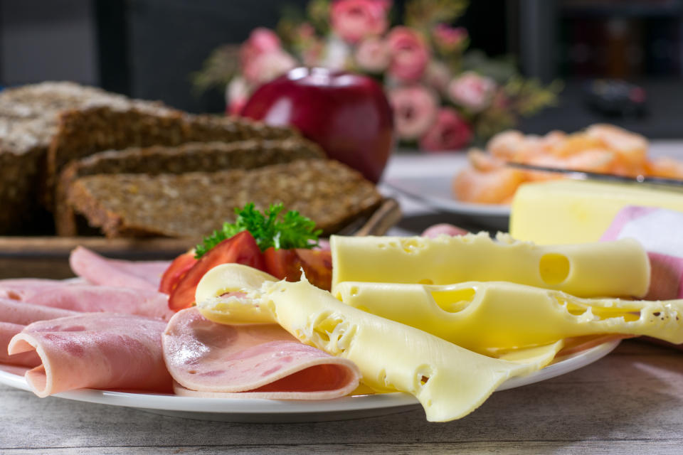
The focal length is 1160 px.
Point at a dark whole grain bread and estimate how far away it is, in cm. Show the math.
Pixel: (220, 197)
Endpoints: (71, 204), (376, 191)
Size in the image = √((376 − 71)² + (204 − 191)²) = 305 px
Real size ≈ 14.2 cm
Distance = focal length × real size / size in the image = 1160 × 14.2 / 305 = 54.0 cm
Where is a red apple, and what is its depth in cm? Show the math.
Pixel: (331, 114)
Endpoints: (261, 86), (392, 140)
Size in the image = √((392 − 261)² + (140 − 86)²) = 142 px
Real size ≈ 8.3 cm
Distance = focal length × real size / size in the image = 1160 × 8.3 / 142 = 67.8 cm
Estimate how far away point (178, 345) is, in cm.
33.5
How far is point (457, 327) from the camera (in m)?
0.346
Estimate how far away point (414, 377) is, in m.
0.313
